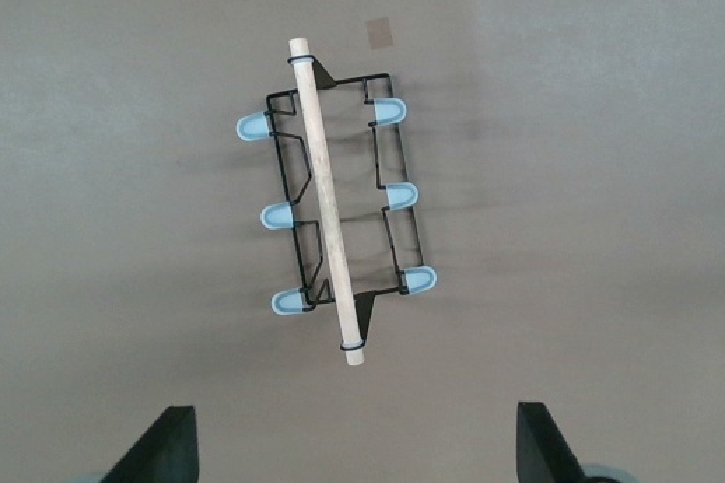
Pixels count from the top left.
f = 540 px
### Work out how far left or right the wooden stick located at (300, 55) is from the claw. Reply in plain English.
5.8cm to the left to line up with the wooden stick.

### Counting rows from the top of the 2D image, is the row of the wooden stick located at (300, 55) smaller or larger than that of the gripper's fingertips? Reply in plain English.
The row number is smaller for the wooden stick located at (300, 55).

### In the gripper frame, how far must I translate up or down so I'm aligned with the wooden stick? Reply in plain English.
Approximately 15.3cm up.

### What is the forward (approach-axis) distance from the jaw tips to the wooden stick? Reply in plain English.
The wooden stick is 24.1cm ahead.

